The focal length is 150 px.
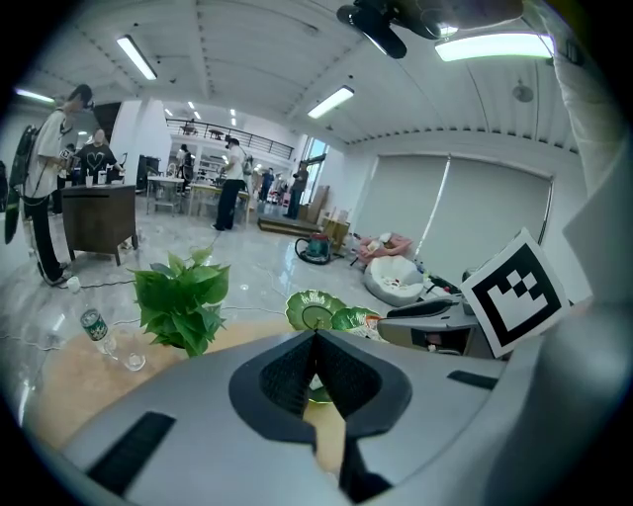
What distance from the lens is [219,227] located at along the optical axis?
8.419 feet

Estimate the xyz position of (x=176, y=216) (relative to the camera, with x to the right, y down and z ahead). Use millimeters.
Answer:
(-2971, -825, 2506)

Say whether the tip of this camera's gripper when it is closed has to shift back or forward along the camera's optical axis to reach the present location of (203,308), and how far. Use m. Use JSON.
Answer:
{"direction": "forward", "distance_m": 0.098}

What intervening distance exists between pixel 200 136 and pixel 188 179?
2189 mm

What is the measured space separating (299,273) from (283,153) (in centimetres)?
534.9

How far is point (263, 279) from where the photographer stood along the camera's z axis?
1.617 meters

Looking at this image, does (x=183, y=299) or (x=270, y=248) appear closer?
(x=183, y=299)

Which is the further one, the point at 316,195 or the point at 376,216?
the point at 316,195

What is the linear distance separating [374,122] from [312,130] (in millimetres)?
1643

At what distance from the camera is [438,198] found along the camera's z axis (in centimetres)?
208.1

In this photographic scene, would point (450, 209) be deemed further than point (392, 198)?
No

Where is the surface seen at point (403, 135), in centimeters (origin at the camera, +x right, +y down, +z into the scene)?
(186.0, -251.0, 238.1)

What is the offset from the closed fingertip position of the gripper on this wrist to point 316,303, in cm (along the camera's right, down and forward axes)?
(0.0, 10.2, 35.3)

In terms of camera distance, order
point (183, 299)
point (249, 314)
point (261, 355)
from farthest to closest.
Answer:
point (249, 314)
point (183, 299)
point (261, 355)

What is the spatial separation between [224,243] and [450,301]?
2526 millimetres

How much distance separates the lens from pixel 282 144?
492.2 cm

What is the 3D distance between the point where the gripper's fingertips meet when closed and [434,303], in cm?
17.1

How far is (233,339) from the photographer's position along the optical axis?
41.7 cm

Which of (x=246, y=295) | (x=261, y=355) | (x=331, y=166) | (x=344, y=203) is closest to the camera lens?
(x=261, y=355)

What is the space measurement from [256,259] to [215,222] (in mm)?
1784

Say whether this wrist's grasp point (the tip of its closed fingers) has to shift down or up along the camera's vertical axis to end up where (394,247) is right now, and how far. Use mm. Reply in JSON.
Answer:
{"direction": "up", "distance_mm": 182}

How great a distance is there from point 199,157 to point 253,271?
5085 millimetres

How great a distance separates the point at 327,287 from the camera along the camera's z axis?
1869 mm

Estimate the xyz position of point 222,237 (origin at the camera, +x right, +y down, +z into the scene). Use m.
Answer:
(-1.564, -0.295, 2.301)

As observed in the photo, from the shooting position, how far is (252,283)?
148.9cm

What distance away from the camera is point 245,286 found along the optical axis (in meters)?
1.403

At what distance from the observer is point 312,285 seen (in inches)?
71.53
